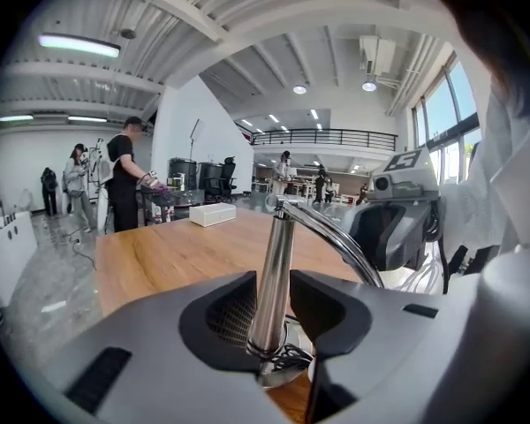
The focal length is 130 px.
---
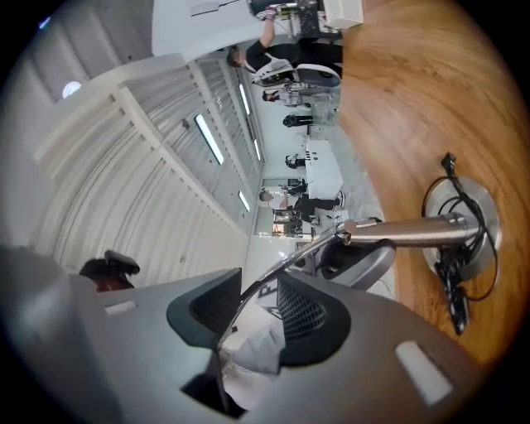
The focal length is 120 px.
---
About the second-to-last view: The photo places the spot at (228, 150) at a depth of 14 ft.
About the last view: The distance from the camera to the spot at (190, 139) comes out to 7 ft.
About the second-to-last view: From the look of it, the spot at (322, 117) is 20 ft from the camera.
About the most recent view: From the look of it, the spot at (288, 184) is 20 ft from the camera.
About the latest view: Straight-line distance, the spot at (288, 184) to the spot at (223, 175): 12 ft.
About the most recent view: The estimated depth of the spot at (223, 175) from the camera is 12 ft.
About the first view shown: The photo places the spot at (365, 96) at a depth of 14 ft.
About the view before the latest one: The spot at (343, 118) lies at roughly 17 ft from the camera.
